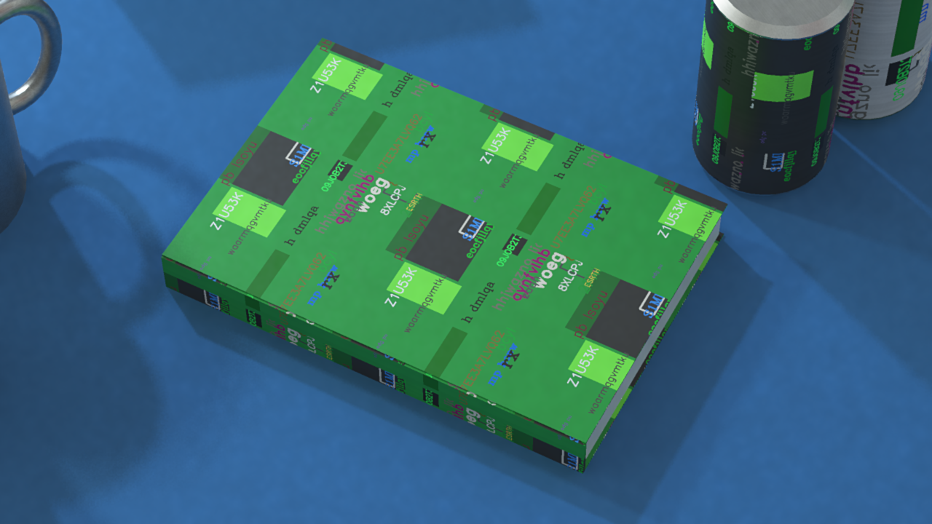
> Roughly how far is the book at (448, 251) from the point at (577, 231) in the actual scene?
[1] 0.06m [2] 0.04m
1
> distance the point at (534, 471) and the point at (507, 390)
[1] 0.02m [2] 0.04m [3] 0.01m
2
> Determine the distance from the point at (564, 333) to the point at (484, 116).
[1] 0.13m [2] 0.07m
1
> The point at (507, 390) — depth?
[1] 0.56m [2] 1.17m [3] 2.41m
2
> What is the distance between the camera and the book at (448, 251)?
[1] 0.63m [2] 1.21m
2
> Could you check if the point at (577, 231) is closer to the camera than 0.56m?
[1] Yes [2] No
2
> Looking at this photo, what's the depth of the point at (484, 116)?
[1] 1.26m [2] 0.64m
1
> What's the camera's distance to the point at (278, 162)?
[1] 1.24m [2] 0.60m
1
